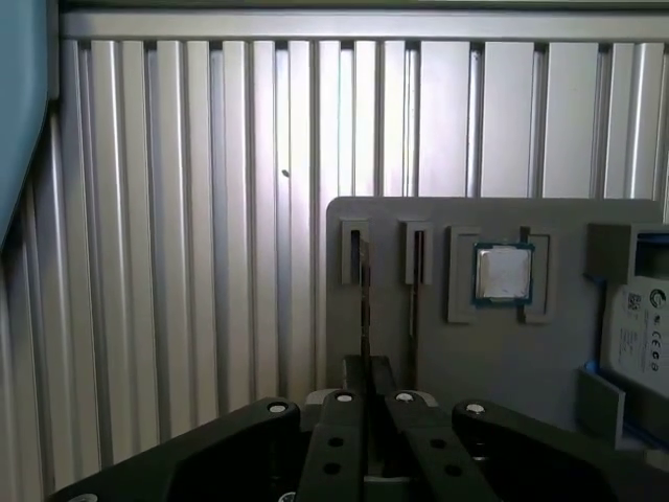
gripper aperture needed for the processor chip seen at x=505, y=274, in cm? Approximately 3.5 cm.
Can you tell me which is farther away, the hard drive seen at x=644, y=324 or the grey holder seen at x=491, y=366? The grey holder.
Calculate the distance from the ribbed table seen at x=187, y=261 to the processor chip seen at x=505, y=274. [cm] Approximately 19.3 cm.
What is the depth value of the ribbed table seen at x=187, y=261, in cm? Approximately 25.9 cm.
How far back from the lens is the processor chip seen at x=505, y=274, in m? Approximately 0.241 m.
